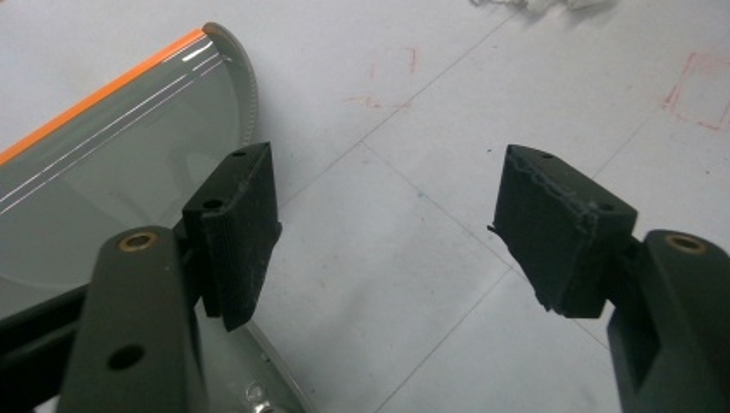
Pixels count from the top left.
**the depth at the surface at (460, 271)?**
About 15.5 centimetres.

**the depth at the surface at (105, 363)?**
About 5.0 centimetres.

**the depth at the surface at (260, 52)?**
About 22.7 centimetres.

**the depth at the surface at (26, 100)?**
About 22.9 centimetres.

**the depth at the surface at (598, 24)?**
About 20.4 centimetres.

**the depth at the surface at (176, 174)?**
About 19.2 centimetres.

